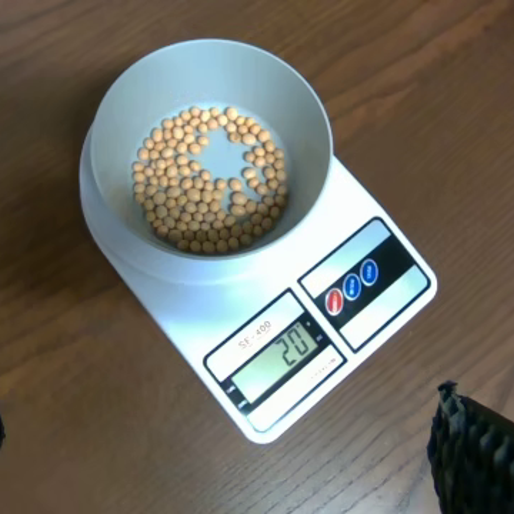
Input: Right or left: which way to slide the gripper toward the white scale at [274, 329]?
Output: right
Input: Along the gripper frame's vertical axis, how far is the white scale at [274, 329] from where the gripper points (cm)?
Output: down 8.5 cm
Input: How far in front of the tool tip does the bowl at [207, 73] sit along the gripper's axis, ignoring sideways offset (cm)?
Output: 20.7 cm
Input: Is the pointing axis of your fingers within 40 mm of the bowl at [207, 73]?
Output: no
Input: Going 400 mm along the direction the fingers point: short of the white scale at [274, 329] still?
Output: no
